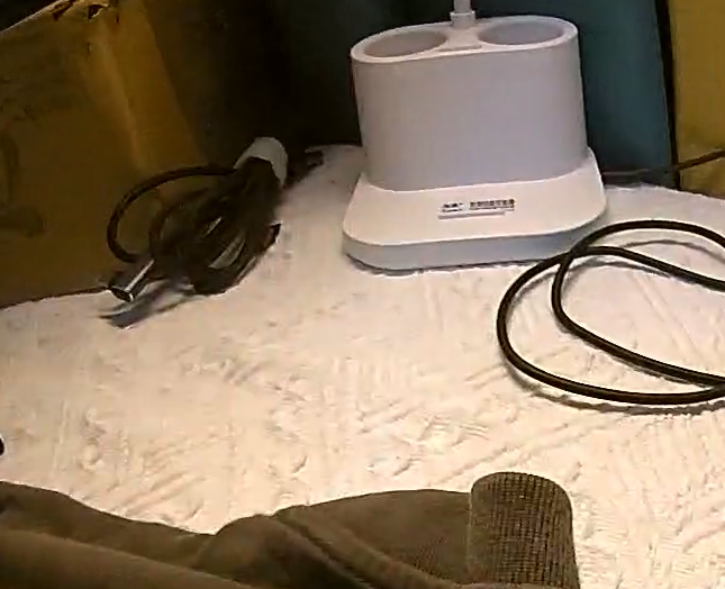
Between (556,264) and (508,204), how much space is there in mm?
39

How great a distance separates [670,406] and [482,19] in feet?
0.609

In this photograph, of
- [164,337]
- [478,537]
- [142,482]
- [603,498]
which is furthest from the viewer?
[164,337]

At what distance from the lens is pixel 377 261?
259mm

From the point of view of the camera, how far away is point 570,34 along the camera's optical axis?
253 mm

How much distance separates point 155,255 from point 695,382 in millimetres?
206

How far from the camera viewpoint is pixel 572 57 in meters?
0.256

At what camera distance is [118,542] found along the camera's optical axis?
0.158 m

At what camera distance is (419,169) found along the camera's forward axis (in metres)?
0.281

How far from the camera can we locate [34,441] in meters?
0.229

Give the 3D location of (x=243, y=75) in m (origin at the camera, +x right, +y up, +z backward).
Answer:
(-0.063, 0.113, -0.340)

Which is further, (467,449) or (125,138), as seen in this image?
(125,138)

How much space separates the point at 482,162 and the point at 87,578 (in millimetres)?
206

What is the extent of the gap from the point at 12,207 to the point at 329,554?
244mm

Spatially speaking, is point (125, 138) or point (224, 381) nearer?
point (224, 381)

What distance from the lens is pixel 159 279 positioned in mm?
279

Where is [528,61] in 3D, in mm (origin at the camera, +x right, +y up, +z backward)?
(57, 91, -251)

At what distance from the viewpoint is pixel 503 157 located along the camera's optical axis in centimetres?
27.2

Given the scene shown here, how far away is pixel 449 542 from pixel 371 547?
0.049ft

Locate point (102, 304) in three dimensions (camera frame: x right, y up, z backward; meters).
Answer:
(-0.115, 0.002, -0.296)

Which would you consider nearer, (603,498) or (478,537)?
(478,537)

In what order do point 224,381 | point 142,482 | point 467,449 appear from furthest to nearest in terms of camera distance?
point 224,381, point 142,482, point 467,449

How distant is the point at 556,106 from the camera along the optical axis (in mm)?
263
